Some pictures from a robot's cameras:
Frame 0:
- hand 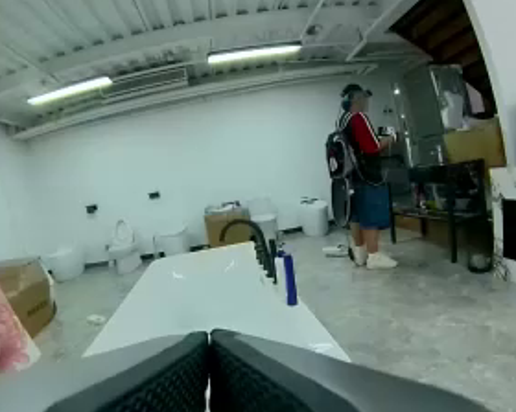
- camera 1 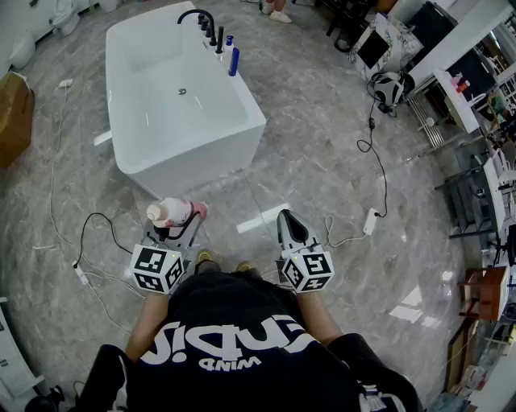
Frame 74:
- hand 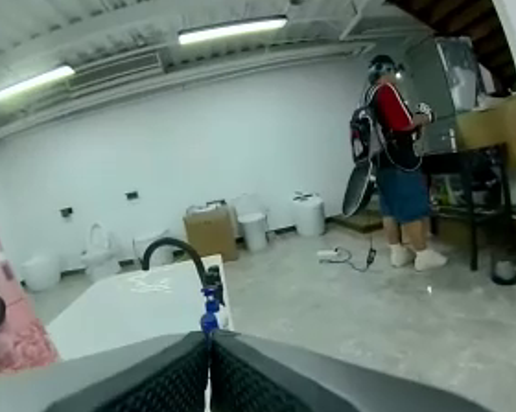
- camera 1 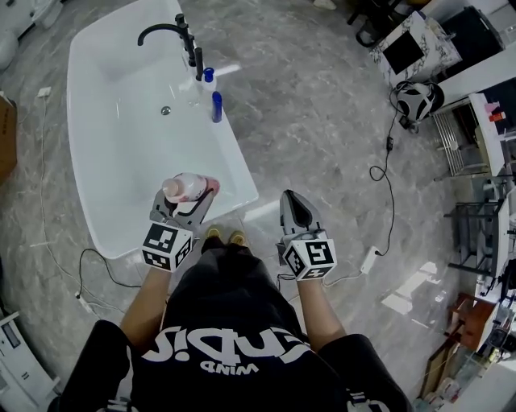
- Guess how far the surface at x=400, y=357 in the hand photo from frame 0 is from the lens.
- 1.31 m
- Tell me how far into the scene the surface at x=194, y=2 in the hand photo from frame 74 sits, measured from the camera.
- 2.19 m
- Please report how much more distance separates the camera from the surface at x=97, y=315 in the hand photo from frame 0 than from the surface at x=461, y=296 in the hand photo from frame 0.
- 0.65 m
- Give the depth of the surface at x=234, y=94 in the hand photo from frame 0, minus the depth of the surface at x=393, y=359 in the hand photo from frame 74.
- 3.03 m
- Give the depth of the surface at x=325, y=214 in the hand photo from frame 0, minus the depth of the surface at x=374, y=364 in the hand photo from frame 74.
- 2.90 m
